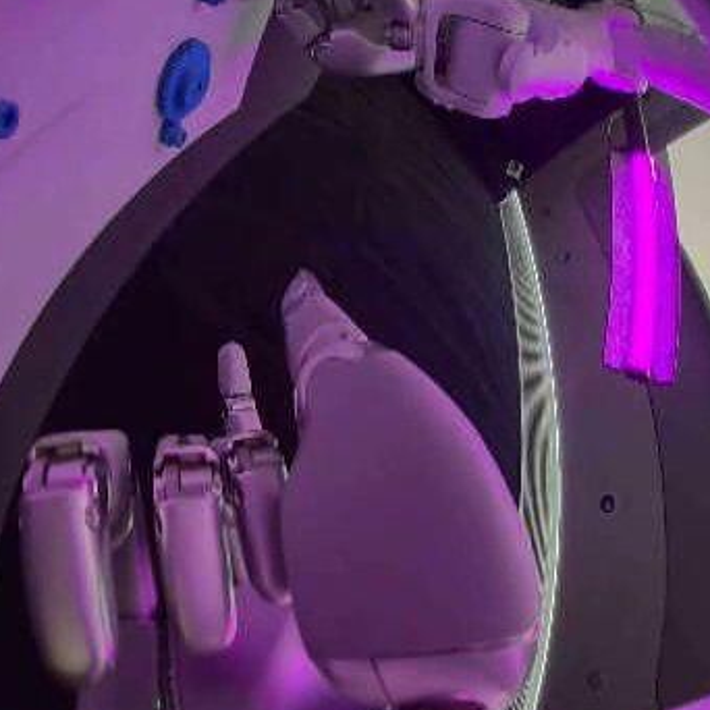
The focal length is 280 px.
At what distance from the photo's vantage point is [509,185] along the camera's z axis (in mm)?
2482

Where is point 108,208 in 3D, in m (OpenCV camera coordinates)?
(-0.205, -0.114, 0.175)

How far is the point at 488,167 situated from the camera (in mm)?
2445

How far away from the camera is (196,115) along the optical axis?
0.23m

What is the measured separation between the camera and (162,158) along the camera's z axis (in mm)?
220

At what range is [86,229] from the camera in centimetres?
15.5

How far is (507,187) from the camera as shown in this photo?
250.2 cm

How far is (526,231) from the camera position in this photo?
210.6cm

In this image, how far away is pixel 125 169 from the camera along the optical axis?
17.2 centimetres

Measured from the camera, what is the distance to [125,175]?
6.91 inches

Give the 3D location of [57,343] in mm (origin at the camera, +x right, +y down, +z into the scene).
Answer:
(-279, -23, 171)
